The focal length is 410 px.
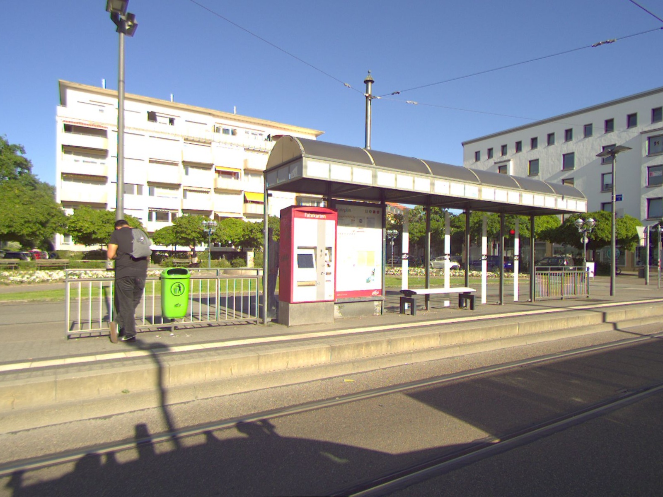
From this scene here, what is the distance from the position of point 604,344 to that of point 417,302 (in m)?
3.94

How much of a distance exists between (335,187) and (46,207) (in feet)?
94.9

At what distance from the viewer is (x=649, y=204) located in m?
43.6

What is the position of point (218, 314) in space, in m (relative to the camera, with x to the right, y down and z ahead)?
(-2.23, 1.24, 7.94)

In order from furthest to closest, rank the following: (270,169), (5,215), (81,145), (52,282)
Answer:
1. (81,145)
2. (5,215)
3. (52,282)
4. (270,169)

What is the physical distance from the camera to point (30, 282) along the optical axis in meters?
14.8

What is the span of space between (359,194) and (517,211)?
17.1ft

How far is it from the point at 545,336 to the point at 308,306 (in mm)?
4304

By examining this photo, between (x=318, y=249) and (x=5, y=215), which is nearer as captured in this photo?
(x=318, y=249)

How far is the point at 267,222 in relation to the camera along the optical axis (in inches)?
281

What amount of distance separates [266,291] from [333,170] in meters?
2.93

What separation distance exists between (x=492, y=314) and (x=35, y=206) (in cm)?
3084

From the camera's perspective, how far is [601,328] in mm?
8518

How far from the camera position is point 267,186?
6923 millimetres

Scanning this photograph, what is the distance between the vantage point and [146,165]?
4689 centimetres

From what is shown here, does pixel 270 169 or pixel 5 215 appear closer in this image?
pixel 270 169

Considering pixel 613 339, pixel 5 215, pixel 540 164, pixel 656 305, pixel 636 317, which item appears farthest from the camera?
pixel 540 164

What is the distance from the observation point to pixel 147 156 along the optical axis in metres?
46.7

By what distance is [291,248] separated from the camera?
6692 millimetres

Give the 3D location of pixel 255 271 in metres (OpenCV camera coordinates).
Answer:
(-1.31, 0.38, 6.98)

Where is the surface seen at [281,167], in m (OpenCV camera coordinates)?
(-0.77, -1.21, 6.28)

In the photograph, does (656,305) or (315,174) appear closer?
(315,174)

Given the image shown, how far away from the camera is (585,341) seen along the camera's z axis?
7.32 m
